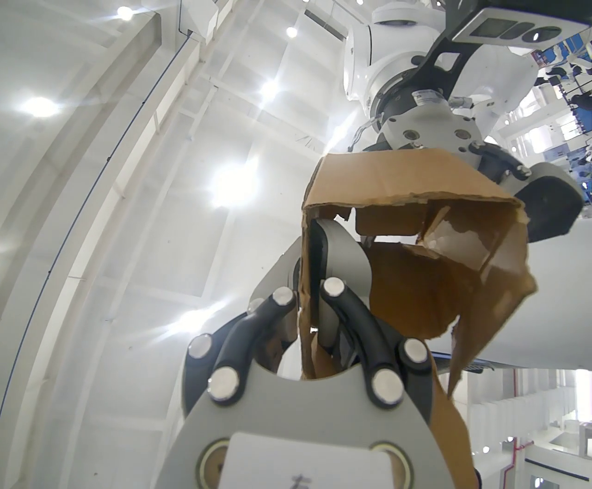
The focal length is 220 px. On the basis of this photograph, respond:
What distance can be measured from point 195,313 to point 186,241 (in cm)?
134.6

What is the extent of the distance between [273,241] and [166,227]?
199.3 cm

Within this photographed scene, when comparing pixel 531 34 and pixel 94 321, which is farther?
pixel 94 321

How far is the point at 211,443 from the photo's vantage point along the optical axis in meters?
0.049

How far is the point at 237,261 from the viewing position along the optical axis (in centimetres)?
421.8

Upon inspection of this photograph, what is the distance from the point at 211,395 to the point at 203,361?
0.014 m

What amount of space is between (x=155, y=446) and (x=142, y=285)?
292.7 cm

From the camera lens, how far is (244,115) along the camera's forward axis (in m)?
4.313

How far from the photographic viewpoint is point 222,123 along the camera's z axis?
166.09 inches

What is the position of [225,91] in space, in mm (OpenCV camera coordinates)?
(-1505, -2805, 4245)

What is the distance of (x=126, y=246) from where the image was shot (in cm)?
382.2

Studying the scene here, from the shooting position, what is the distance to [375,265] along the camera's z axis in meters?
0.175

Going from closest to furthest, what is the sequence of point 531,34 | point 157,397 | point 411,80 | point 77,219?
point 531,34, point 411,80, point 77,219, point 157,397

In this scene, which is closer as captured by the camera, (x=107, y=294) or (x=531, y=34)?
(x=531, y=34)

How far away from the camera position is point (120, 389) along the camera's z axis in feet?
12.115

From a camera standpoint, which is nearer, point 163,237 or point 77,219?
point 77,219

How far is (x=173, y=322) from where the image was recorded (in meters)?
4.026

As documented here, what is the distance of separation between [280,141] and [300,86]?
4.265 feet

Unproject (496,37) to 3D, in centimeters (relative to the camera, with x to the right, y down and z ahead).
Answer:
(10.4, -10.6, 10.9)

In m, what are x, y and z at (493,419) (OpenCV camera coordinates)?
(3.343, 3.238, 3.616)

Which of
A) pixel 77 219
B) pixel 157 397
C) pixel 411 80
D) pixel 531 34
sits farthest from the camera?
pixel 157 397

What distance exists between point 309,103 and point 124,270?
4808mm

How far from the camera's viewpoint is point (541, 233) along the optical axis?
0.482 feet
